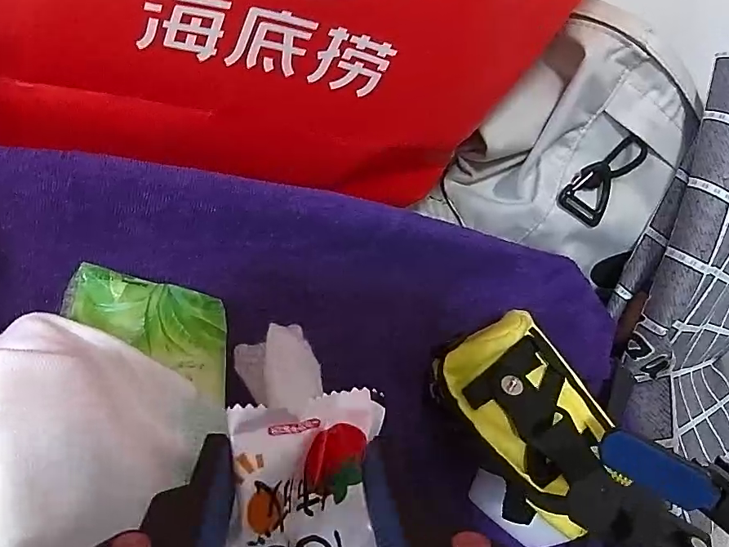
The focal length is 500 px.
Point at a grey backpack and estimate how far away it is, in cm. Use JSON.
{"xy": [578, 123], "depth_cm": 23.4}
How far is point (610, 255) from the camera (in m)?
0.279
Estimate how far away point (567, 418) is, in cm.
18.9
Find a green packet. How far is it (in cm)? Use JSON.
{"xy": [153, 319], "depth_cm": 15.8}
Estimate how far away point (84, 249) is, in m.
0.176
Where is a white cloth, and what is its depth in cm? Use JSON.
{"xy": [55, 417], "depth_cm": 9.2}
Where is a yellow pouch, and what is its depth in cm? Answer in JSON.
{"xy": [529, 376], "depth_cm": 20.2}
